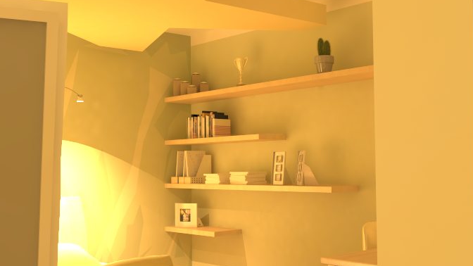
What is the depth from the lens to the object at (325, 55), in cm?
455.8
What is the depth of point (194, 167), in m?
5.682
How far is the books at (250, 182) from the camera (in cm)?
518.5
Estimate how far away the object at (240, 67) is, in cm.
530.4
